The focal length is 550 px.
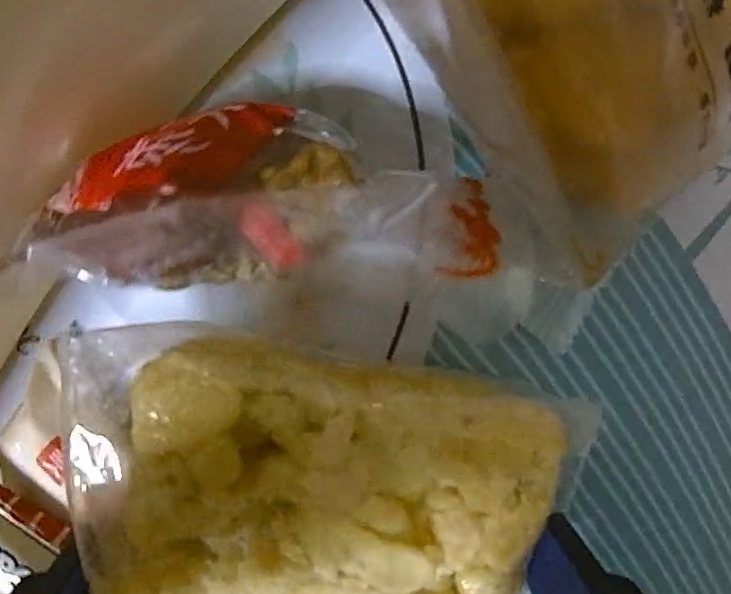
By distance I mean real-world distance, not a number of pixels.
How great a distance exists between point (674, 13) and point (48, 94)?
3.63 inches

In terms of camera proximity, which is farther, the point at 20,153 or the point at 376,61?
the point at 376,61

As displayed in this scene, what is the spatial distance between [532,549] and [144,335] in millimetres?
84

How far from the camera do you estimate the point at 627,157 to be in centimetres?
8.1

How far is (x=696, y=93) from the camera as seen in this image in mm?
76

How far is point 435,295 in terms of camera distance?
4.74 inches

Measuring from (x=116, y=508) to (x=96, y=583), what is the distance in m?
0.016

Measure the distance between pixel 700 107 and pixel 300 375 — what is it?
3.32 inches

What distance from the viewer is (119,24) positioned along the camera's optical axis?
7.1cm

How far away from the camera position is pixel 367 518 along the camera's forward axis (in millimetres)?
88

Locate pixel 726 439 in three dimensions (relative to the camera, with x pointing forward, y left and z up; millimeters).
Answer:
(125, -102, -36)

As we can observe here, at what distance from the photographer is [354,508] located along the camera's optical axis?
88mm

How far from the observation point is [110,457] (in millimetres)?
84

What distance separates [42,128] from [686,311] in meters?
0.144

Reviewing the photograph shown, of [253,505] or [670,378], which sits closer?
[253,505]

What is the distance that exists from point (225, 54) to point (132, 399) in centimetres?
7.9

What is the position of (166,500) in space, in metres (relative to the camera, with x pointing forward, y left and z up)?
(0.084, 0.034, -0.034)

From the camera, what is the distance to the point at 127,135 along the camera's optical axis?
0.103 metres

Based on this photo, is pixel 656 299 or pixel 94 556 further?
pixel 656 299

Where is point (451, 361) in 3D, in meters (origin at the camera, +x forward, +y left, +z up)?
(0.124, -0.020, -0.015)

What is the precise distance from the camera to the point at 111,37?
7.2 cm
